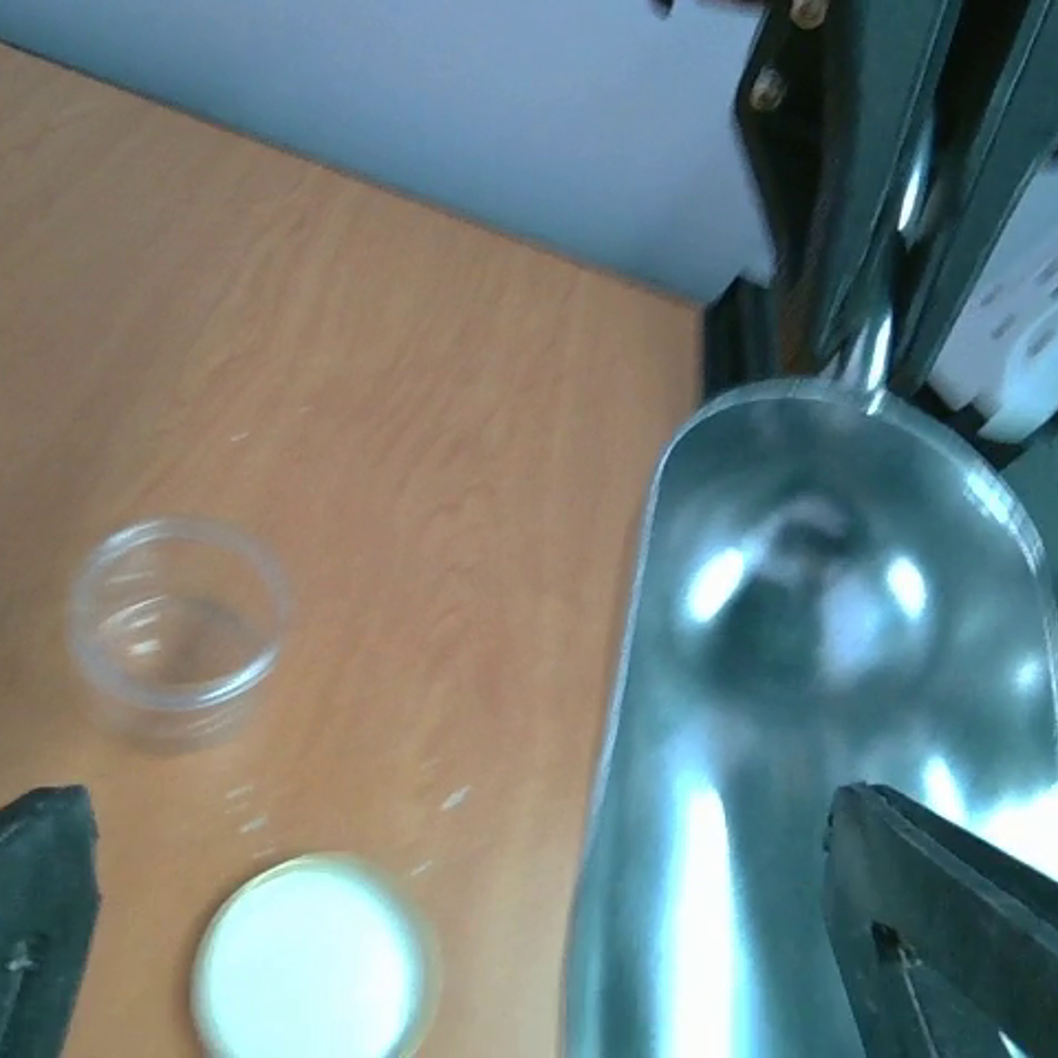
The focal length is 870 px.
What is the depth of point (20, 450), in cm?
43.7
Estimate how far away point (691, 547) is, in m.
0.12
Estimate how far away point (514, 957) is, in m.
0.35
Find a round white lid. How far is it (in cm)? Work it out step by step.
Pixel: (316, 959)
Edge pixels: (199, 956), (433, 956)
Span in the image = 433 - 199 = 234 px
True span ≈ 9.0 cm
Depth = focal length · true span / span in the image = 870 · 9.0 / 234 = 33.5 cm
